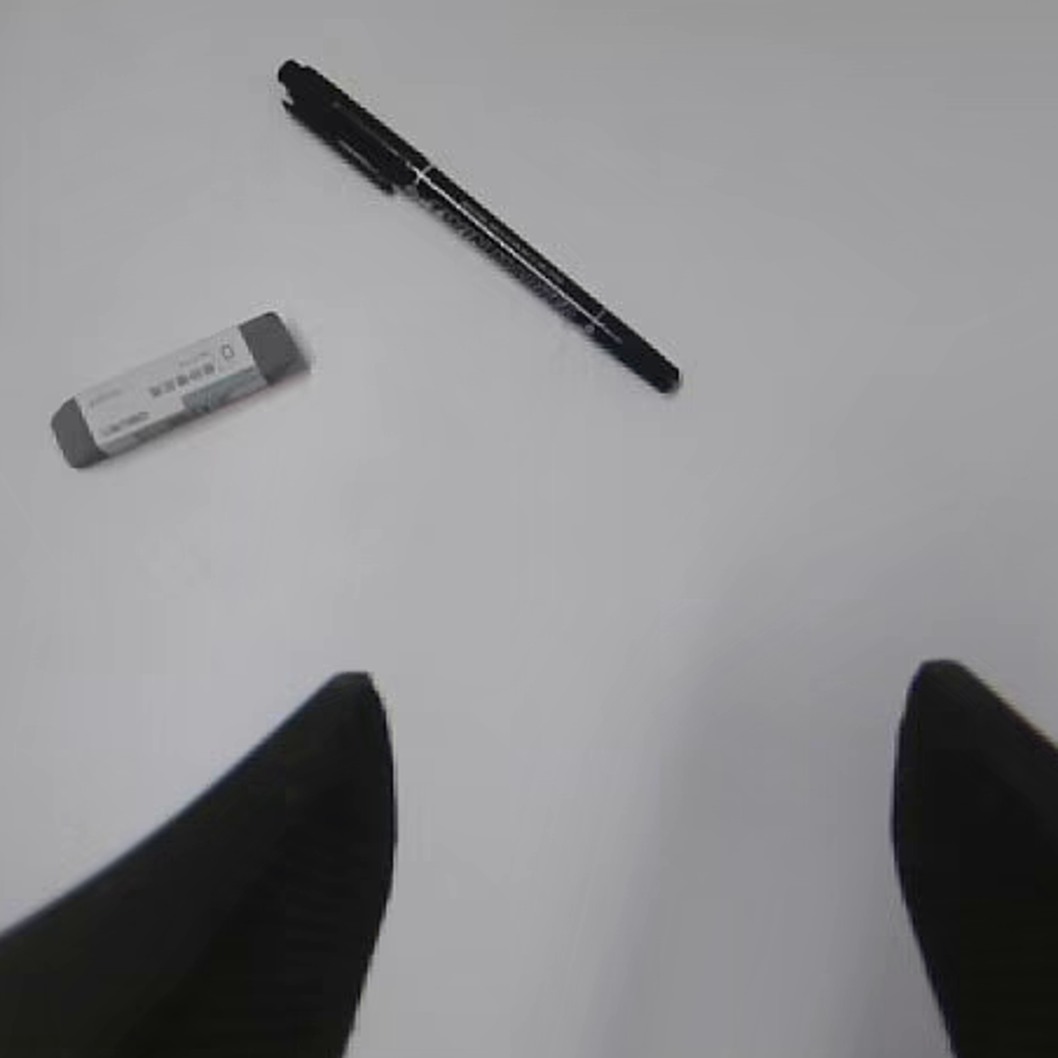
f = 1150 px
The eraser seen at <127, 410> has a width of 0.7 inches.
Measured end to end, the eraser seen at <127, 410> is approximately 2.5 inches.
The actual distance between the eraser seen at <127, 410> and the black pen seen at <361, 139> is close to 3.8 inches.
